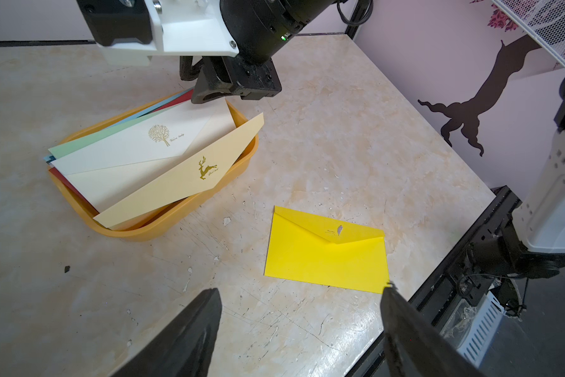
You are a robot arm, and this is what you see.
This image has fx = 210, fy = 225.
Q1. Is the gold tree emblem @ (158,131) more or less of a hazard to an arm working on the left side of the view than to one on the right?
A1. More

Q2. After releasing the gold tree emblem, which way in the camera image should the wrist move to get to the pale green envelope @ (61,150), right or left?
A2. Left

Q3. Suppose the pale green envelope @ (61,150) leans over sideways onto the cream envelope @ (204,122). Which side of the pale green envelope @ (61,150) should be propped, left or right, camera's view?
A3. Right

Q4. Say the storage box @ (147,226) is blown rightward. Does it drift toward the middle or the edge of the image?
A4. The middle

